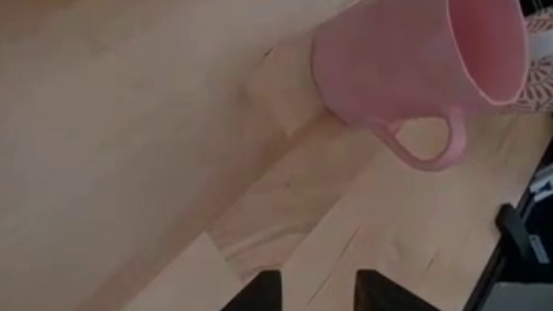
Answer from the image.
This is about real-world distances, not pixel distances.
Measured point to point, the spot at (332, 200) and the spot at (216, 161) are 8.9 cm apart.
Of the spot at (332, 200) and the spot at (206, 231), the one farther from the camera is the spot at (332, 200).
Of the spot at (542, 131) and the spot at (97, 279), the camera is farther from the spot at (542, 131).
